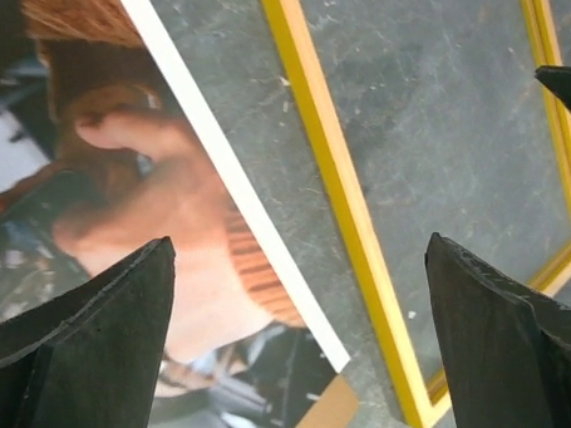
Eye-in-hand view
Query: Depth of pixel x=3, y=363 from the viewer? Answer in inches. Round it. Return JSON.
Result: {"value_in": 3}
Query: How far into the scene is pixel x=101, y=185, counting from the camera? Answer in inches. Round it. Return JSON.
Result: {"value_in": 12}
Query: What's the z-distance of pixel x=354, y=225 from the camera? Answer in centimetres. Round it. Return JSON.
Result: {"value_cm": 40}
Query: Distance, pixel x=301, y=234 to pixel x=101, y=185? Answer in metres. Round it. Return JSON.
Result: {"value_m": 0.15}
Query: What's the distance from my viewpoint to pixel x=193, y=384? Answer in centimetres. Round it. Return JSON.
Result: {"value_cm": 34}
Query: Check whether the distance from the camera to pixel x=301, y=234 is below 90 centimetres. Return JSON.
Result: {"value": true}
